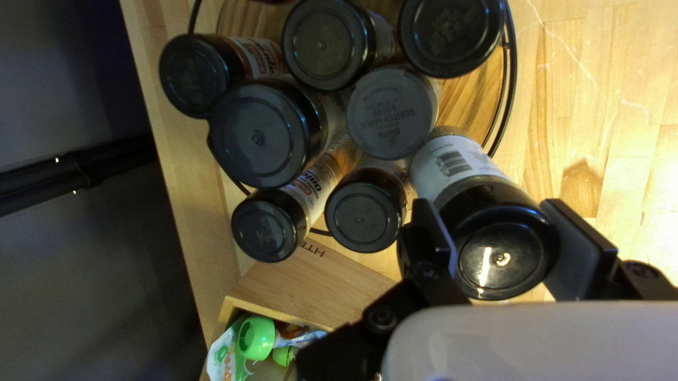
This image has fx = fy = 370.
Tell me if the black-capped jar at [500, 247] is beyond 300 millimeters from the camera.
No.
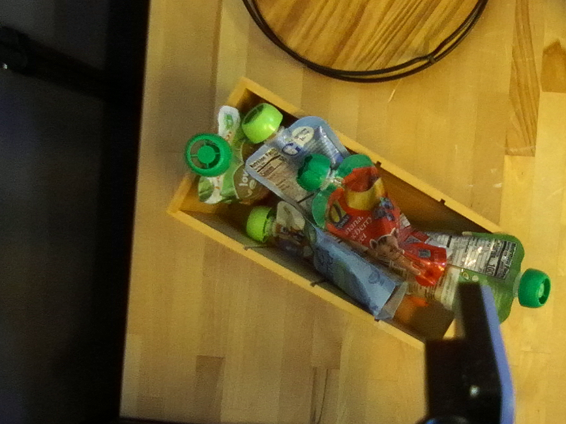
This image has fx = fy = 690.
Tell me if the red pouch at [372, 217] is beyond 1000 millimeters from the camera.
No.
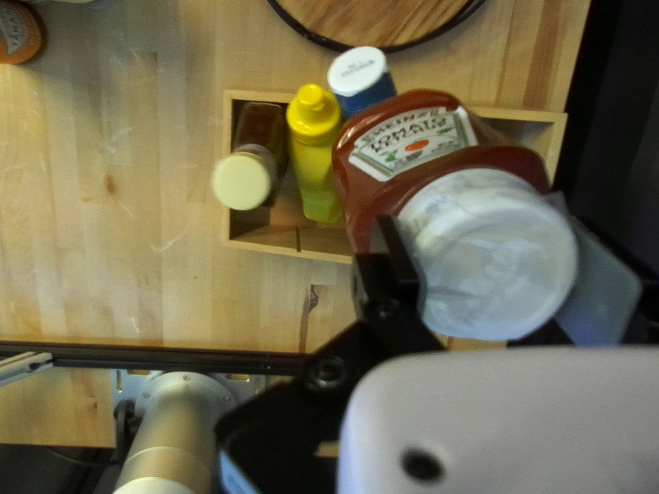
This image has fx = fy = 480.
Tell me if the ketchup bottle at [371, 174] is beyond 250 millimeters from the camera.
No.
